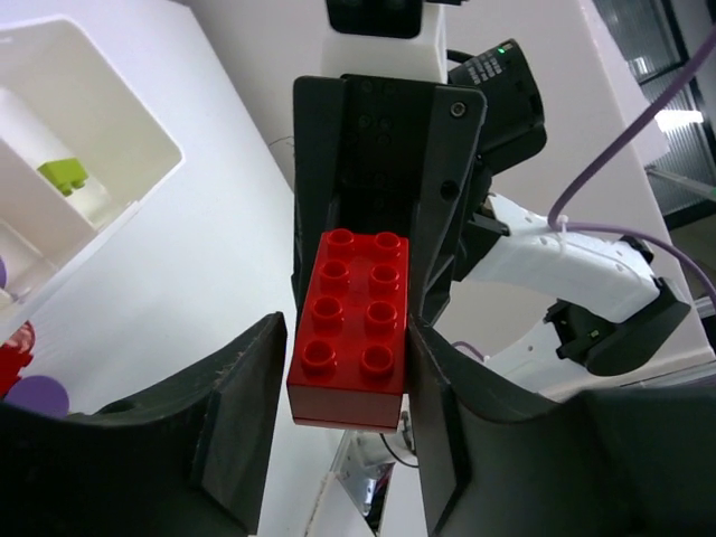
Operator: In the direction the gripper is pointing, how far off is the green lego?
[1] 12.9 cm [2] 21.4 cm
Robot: [2] 21.4 cm
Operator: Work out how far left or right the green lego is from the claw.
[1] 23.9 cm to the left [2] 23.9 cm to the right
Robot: [1] 23.9 cm to the left
